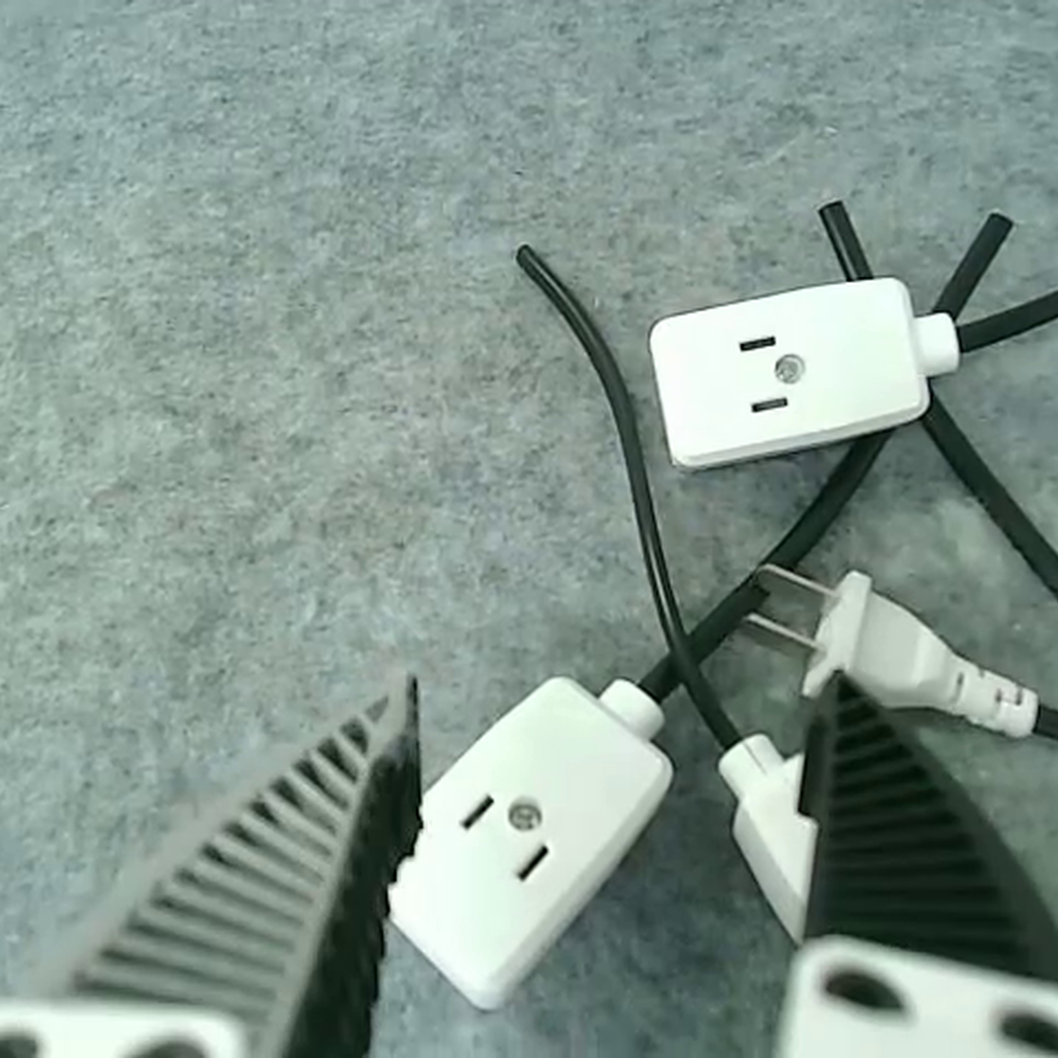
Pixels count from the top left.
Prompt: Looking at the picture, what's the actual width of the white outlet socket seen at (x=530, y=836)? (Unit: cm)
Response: 3.1 centimeters

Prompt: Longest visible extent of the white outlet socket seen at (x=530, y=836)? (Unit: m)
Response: 0.057 meters

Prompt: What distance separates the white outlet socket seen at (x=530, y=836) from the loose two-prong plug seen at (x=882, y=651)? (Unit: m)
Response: 0.071 meters

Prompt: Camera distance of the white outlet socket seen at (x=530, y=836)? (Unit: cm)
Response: 16.1 centimeters

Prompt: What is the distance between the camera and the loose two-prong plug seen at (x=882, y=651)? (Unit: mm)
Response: 178 millimeters

